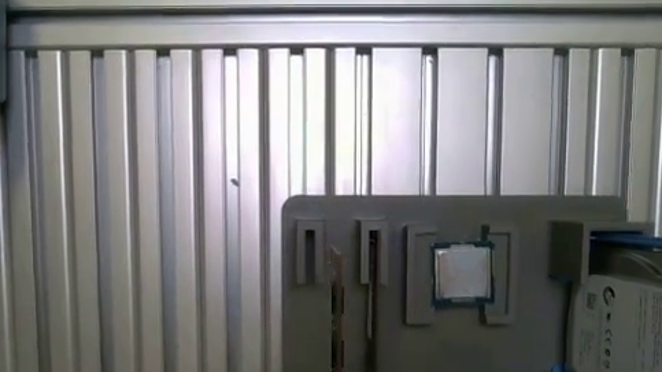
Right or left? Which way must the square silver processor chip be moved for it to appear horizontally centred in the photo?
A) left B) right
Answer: A)
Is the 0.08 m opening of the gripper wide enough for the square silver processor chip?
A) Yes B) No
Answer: A)
